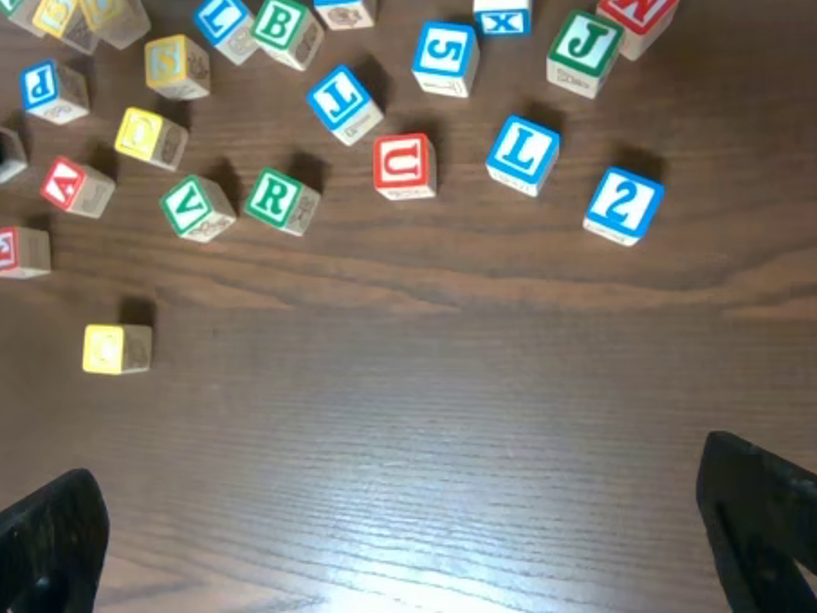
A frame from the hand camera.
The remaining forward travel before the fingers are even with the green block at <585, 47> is 25.7 centimetres.
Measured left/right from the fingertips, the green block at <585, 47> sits 10.5 centimetres to the right.
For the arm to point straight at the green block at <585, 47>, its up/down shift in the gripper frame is 5.8 centimetres up.
